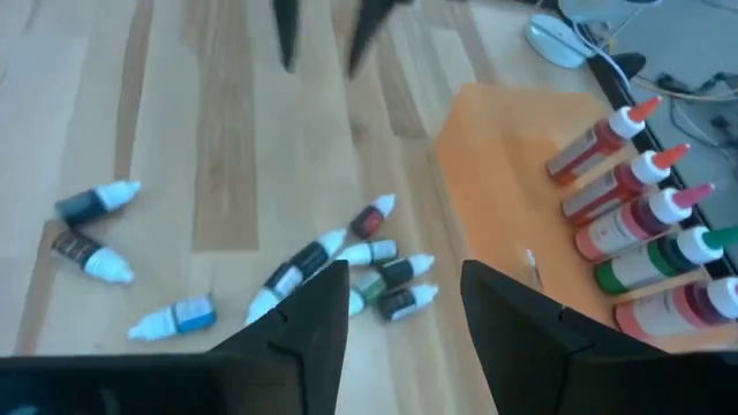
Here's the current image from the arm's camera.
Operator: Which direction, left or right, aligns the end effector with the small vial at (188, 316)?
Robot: left
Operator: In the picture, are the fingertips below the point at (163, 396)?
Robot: no
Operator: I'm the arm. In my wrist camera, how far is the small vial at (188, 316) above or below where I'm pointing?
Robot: 85mm down
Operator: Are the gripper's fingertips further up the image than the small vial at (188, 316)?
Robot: yes
